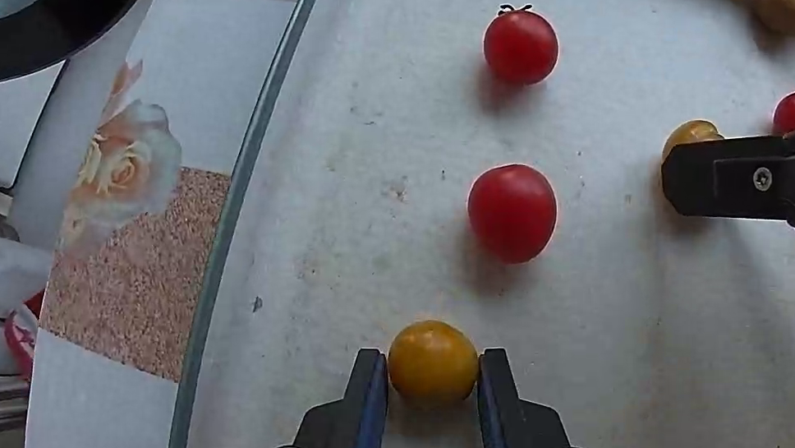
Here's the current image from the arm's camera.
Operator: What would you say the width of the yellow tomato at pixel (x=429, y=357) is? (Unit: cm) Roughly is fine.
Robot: 2 cm
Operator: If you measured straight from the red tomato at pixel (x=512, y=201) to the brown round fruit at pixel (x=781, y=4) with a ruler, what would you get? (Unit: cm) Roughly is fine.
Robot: 14 cm
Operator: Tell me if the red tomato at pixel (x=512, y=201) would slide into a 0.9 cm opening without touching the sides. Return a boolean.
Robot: false
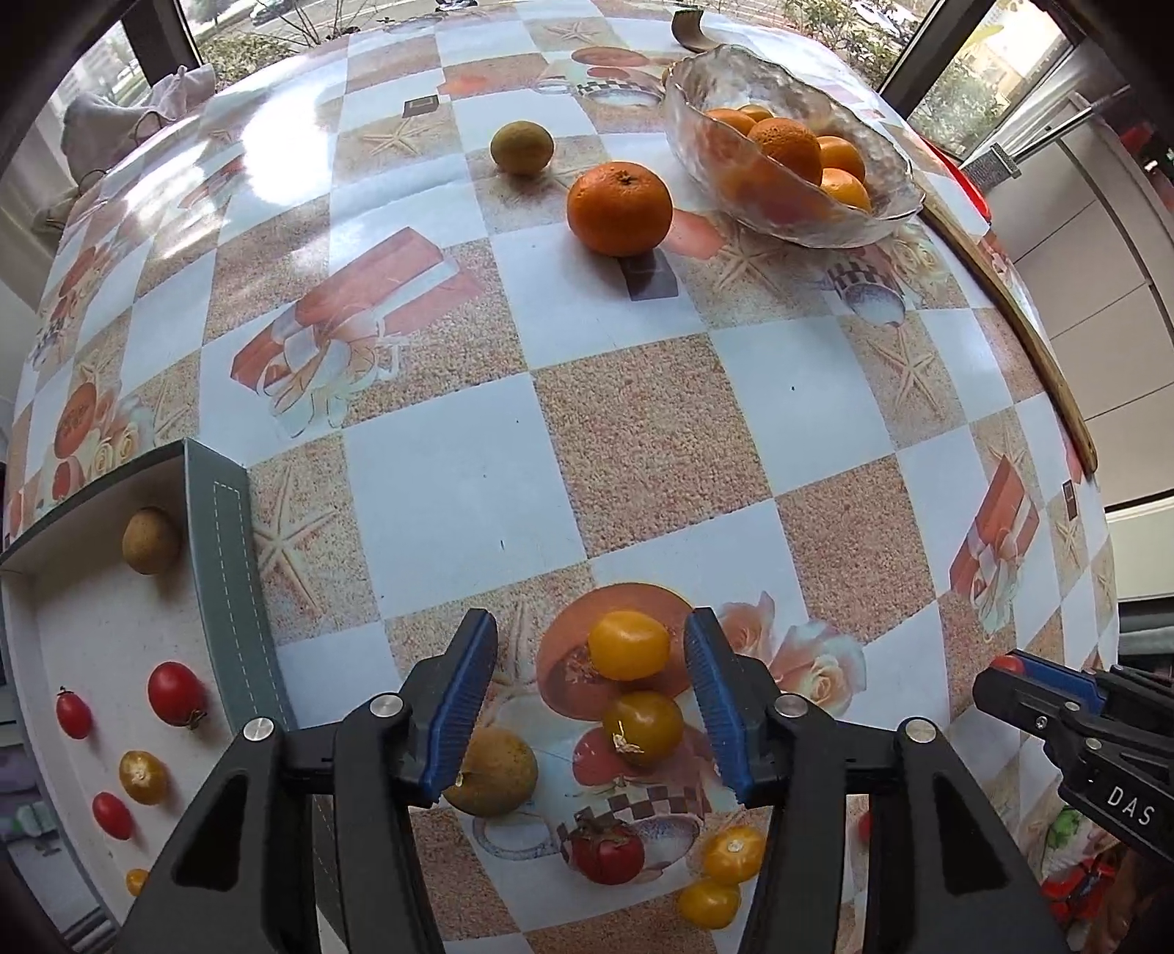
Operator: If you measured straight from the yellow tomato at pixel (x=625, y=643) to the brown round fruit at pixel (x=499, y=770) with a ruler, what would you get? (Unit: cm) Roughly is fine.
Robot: 5 cm
